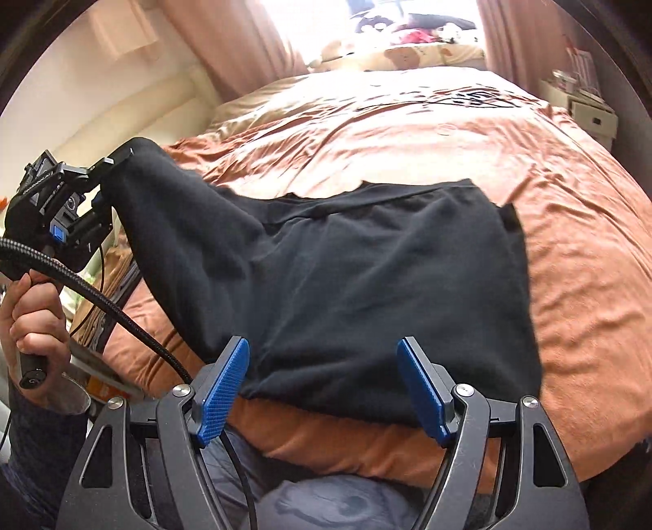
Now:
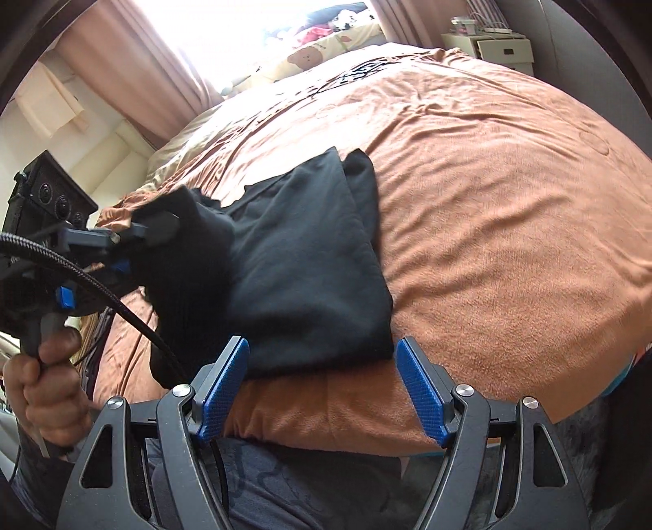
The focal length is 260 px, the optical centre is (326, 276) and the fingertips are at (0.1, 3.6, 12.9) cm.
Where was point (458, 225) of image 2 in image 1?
[581, 316]
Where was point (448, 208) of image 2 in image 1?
[577, 297]
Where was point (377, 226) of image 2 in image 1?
[528, 295]
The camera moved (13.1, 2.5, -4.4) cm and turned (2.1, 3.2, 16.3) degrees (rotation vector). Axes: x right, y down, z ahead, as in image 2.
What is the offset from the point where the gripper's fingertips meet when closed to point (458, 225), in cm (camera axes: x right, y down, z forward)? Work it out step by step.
In image 1: (581, 316)
Lens distortion: too large to triangulate
Depth ≈ 23.5 cm
Right of the camera ≈ 13.4 cm
Down from the camera ≈ -5.2 cm
From the fingertips = (right, down, depth) − fingertips = (13.4, -5.2, 23.5) − (0.1, 3.6, 12.9) = (13.3, -8.8, 10.6) cm
Between the fingers? no
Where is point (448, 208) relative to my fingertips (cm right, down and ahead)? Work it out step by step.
In image 1: (577, 297)
Lens distortion: too large to triangulate
Depth ≈ 25.0 cm
Right of the camera ≈ 13.2 cm
Down from the camera ≈ -7.3 cm
From the fingertips = (right, down, depth) − fingertips = (13.2, -7.3, 25.0) − (0.1, 3.6, 12.9) = (13.1, -10.9, 12.1) cm
Between the fingers? no
